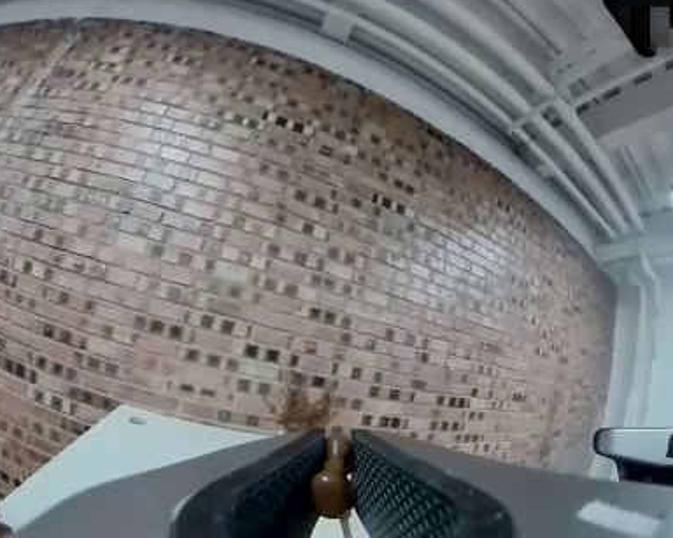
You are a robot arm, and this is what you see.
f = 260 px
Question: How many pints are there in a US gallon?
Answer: Eight pints

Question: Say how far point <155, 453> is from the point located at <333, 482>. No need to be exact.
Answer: 70 cm

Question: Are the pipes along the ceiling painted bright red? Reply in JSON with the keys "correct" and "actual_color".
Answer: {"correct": false, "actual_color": "white"}

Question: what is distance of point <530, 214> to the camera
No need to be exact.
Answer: 156 cm

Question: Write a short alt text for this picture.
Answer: Wide-angle view from a robot gripper facing a patterned brick wall under white ceiling pipes.

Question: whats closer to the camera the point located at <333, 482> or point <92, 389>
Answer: the point located at <333, 482>

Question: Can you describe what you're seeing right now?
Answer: I see my dark, textured gripper fingers around a glossy brown object with a thin shaft, in front of a large brick wall beneath a white ceiling with pipes.

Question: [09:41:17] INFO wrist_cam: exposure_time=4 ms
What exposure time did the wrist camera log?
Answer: The wrist camera logged an exposure time of 4 ms.

